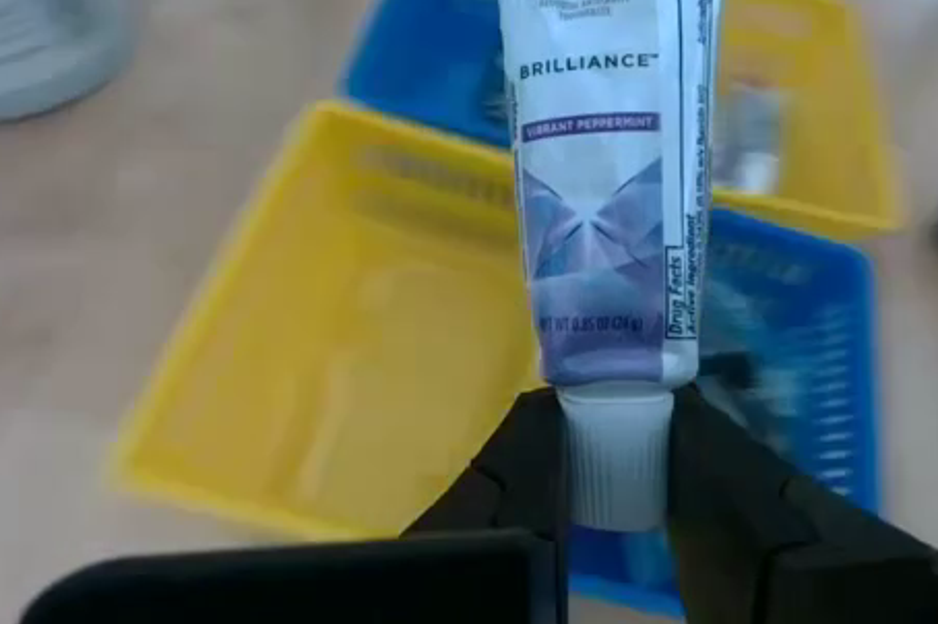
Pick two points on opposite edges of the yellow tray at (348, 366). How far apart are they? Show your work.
Real size ≈ 15.2 cm
Edge pixels: (258, 524), (473, 144)
Size in the image = sqrt((473 - 258)^2 + (524 - 144)^2) = 437 px
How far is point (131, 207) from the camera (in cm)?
28.1
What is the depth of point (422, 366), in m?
0.271
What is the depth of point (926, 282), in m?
0.350
